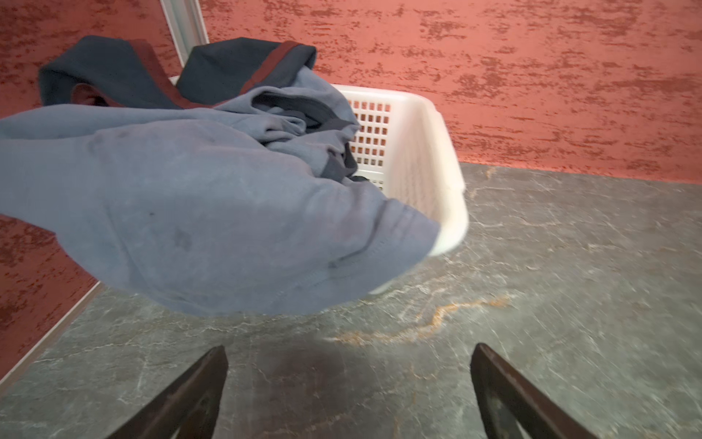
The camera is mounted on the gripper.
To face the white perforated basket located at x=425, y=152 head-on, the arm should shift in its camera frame up.
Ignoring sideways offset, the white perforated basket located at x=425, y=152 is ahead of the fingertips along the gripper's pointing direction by eighteen centimetres.
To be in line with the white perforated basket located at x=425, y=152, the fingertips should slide eight centimetres to the right.
